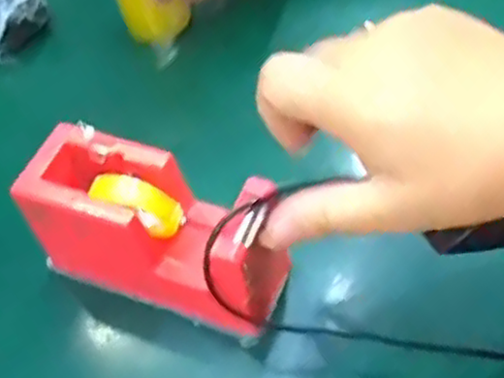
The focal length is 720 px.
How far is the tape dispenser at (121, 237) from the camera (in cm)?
37.4
